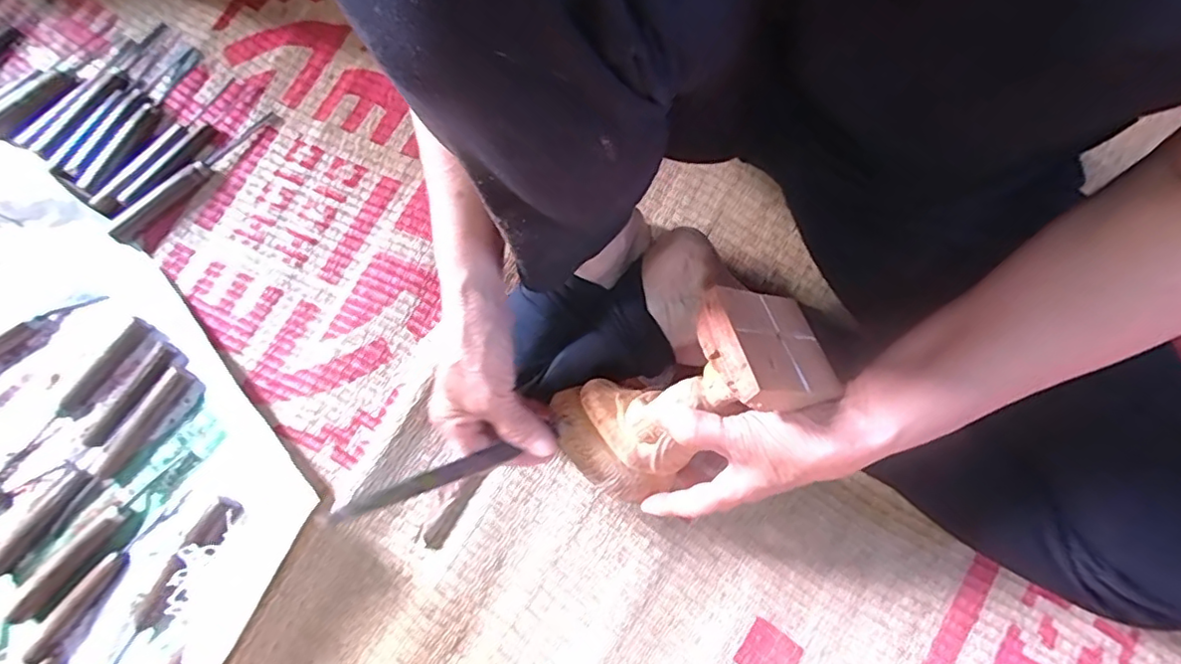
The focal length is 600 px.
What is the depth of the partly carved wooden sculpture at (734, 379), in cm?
38.9
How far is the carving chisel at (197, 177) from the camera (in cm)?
58.4
